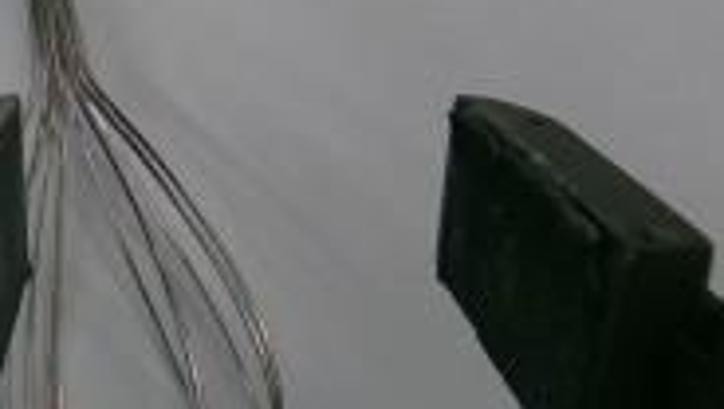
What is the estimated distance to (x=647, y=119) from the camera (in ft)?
0.678

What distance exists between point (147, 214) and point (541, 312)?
109 mm

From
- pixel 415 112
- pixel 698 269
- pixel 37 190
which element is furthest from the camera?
pixel 415 112

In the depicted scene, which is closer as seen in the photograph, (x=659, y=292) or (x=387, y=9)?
(x=659, y=292)

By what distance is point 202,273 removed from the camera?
0.177 meters

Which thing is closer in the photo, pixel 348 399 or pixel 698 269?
pixel 698 269

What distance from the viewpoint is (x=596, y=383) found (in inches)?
3.22

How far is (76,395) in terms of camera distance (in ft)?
0.543

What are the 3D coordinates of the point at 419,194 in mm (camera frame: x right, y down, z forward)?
(11, -2, 191)

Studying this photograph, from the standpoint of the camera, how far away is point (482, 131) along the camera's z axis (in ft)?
0.319

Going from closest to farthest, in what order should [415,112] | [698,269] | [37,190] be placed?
1. [698,269]
2. [37,190]
3. [415,112]

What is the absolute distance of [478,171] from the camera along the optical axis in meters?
0.098

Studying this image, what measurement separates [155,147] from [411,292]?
62 millimetres

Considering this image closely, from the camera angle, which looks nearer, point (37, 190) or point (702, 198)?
point (37, 190)

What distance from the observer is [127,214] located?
0.177 m

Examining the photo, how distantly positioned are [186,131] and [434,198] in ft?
0.182

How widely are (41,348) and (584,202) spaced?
0.400 ft

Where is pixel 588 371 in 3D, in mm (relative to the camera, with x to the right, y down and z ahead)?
(19, 14, 82)

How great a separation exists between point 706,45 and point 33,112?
0.510ft

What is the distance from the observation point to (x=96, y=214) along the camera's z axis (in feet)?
0.577

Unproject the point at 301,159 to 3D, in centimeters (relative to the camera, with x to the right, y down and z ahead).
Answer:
(-1.4, -1.0, 18.8)

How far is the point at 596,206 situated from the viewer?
8.2cm

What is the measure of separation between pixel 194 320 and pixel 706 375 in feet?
0.377
